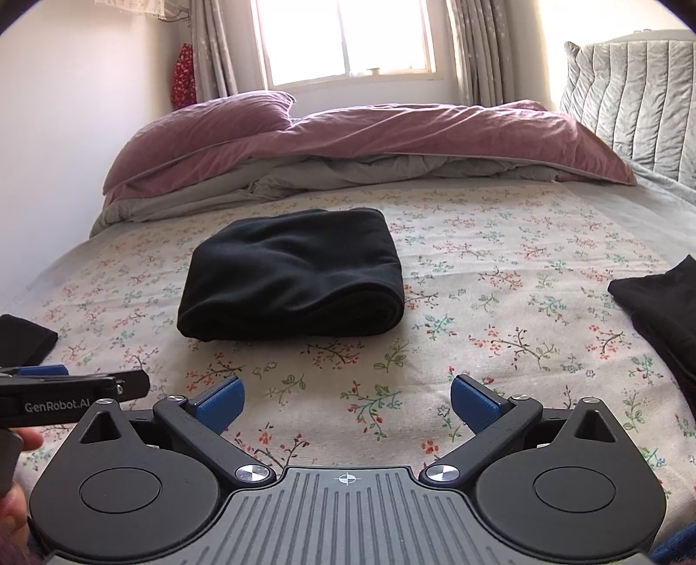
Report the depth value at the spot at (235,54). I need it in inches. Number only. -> 75.4
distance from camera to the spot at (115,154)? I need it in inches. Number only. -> 56.1
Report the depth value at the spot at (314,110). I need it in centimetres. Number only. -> 228.0
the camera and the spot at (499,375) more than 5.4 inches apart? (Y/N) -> Y
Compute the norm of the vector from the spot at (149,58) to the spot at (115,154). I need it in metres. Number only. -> 0.918
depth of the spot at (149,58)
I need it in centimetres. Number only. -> 154.1
